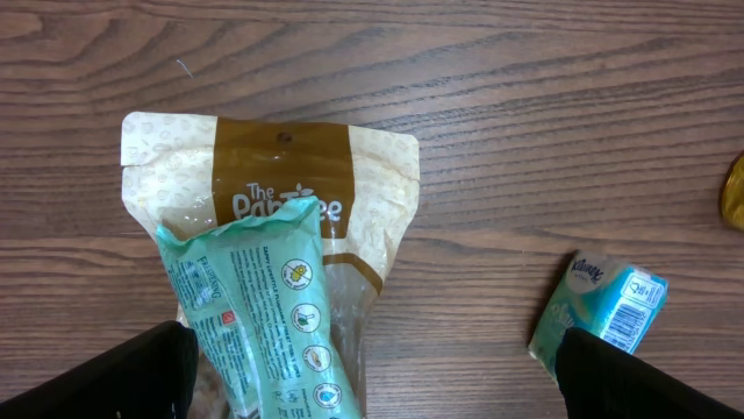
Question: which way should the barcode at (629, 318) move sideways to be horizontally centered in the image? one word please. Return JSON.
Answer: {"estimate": "left"}

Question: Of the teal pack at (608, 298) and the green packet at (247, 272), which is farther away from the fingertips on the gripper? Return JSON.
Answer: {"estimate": "teal pack"}

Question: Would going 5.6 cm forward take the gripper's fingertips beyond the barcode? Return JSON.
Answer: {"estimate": false}

